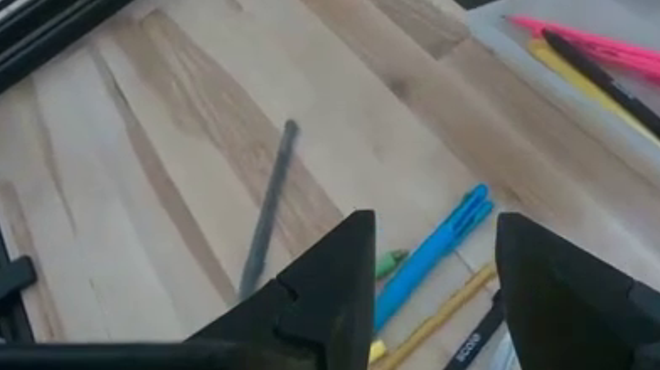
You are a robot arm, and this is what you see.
end effector tip to the black pen seen at <490, 322> distance ... 24.2 cm.
